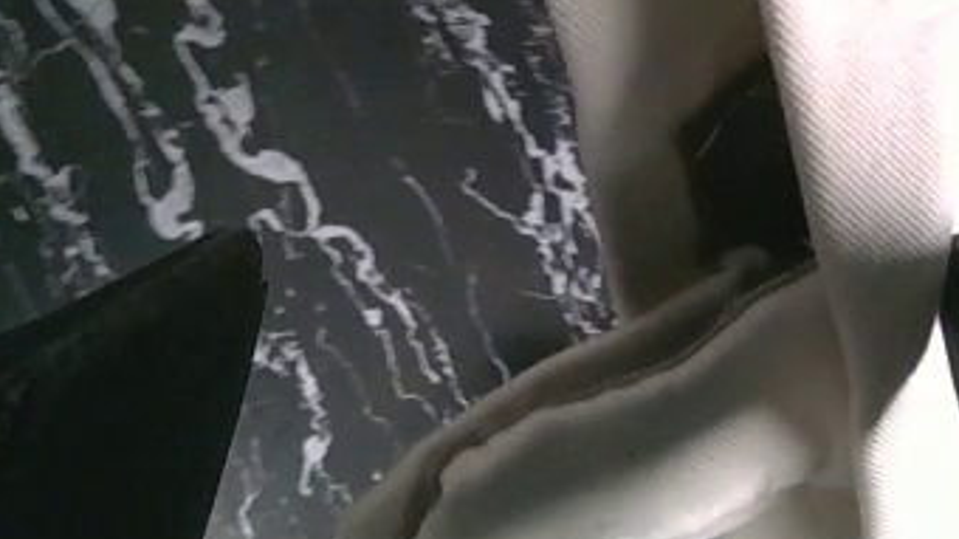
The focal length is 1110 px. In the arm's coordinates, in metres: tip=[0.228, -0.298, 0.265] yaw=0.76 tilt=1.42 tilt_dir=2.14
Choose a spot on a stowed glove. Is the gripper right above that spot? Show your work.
Stowed glove: at (926, 23)
Going straight down, the gripper lands at: (596, 255)
Error right in the image ≈ 0.000 m
Error up in the image ≈ 0.018 m
Image right, in the arm's axes = (cos(yaw), sin(yaw)) = (cos(0.76), sin(0.76)) = (0.725, 0.689)
Image up, in the arm's axes = (-sin(yaw), cos(yaw)) = (-0.689, 0.725)
Move = error right × image right + error up × image up = 0.000 × (0.725, 0.689) + 0.018 × (-0.689, 0.725) = (-0.012, 0.013) m
New position = tip + move = (0.228, -0.298) + (-0.012, 0.013) = (0.216, -0.285) m
Distance to move = √((-0.012)² + 0.013²) = 0.018 m
Lined up (within 0.02 m)? 0.018 < 0.02, so yes
